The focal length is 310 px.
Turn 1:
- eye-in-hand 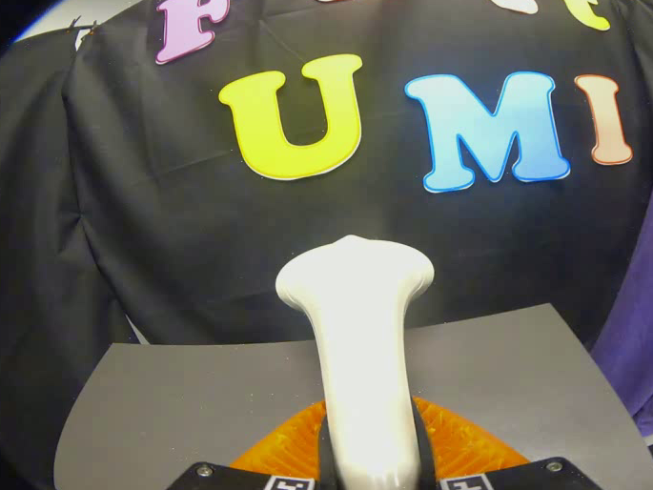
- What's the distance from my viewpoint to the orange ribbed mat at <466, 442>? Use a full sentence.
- The camera's distance to the orange ribbed mat at <466, 442> comes out to 7.8 cm.
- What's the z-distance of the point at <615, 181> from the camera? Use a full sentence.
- The point at <615, 181> sits 52.7 cm from the camera.
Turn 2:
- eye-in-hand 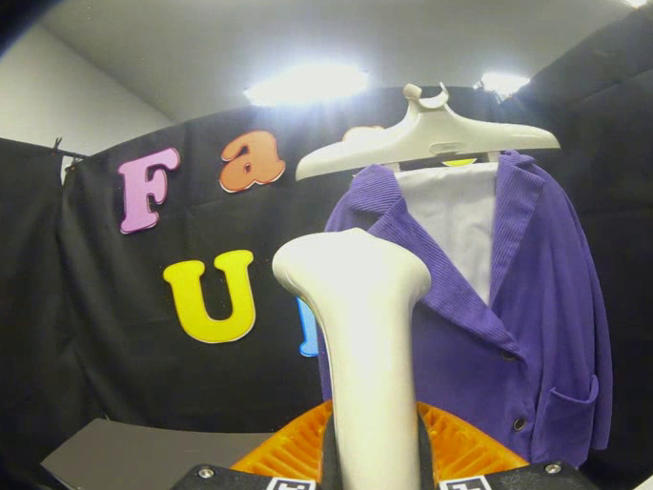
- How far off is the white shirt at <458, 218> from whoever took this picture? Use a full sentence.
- Measured from the camera, the white shirt at <458, 218> is 34.5 cm away.
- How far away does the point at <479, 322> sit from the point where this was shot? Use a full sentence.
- The point at <479, 322> has a depth from the camera of 28.6 cm.
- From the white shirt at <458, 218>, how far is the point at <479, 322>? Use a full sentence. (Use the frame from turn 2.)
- The 3D distance between the white shirt at <458, 218> and the point at <479, 322> comes to 14.2 cm.
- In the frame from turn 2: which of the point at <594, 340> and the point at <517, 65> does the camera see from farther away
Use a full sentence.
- Given the point at <594, 340> and the point at <517, 65>, the farther one from the lens is the point at <517, 65>.
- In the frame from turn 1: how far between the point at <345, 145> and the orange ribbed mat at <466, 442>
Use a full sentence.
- The distance of the point at <345, 145> from the orange ribbed mat at <466, 442> is about 64.6 cm.
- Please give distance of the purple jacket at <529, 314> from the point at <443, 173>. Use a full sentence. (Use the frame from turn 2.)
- The estimated distance from the point at <443, 173> to the purple jacket at <529, 314> is 22.2 cm.
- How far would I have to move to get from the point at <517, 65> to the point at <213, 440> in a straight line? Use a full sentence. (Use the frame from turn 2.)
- Between the point at <517, 65> and the point at <213, 440>, the distance is 366.4 cm.
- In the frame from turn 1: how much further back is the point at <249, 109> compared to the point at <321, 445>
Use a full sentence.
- Depth-wise, the point at <249, 109> exceeds the point at <321, 445> by 51.5 cm.
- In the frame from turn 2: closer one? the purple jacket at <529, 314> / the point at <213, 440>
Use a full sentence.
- Looking at the purple jacket at <529, 314> and the point at <213, 440>, what sits nearer the lens is the purple jacket at <529, 314>.
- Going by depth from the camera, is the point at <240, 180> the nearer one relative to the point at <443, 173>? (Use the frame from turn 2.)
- no
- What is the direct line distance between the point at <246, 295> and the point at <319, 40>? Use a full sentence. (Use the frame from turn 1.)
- The segment joining the point at <246, 295> and the point at <319, 40> has a length of 70.2 cm.
